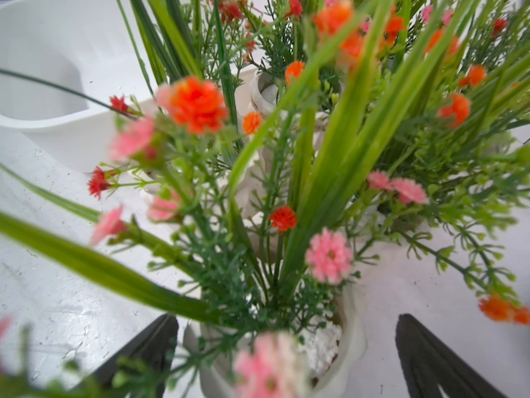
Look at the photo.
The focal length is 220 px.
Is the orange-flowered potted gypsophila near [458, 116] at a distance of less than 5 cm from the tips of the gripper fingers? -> No
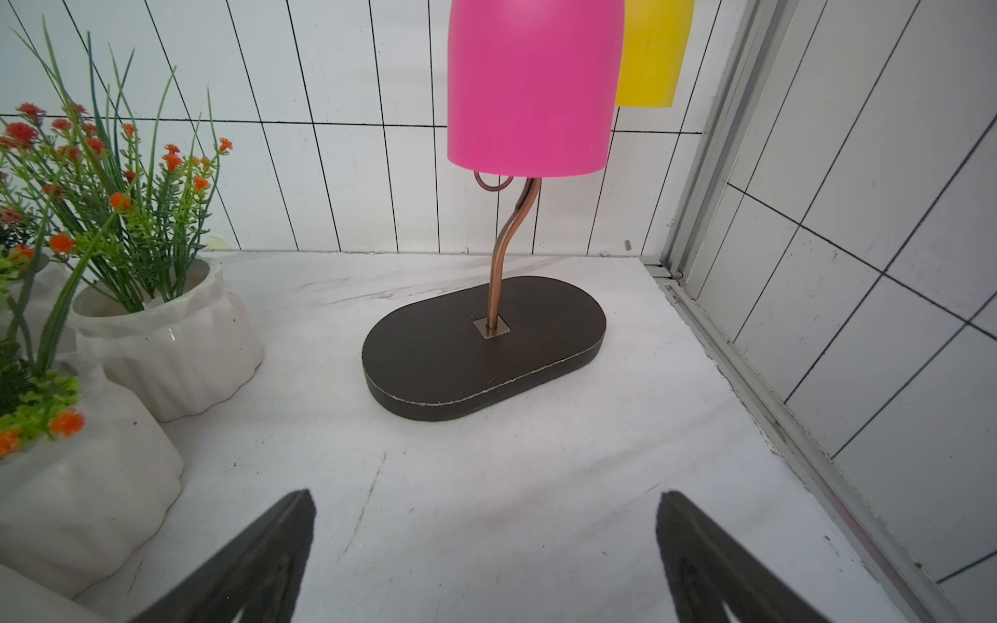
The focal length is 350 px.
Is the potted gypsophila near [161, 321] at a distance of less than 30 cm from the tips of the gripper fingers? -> Yes
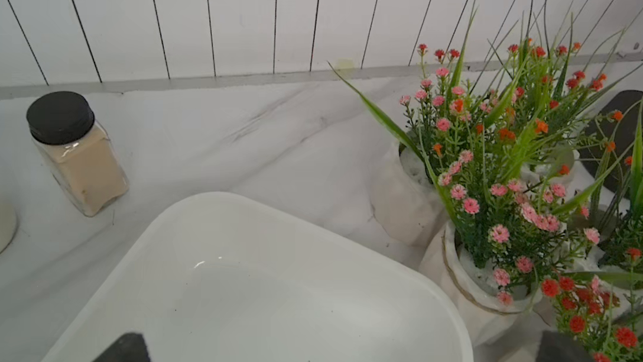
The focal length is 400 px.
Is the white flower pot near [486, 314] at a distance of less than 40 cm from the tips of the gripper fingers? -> Yes
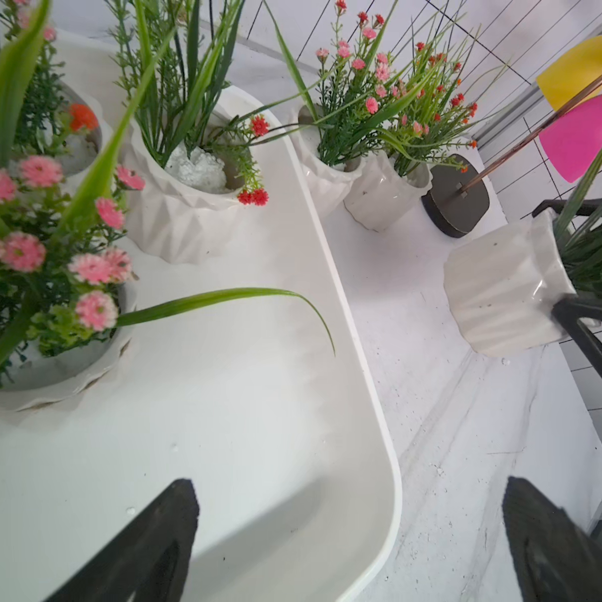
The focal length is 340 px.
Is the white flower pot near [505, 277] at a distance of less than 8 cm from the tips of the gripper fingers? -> No
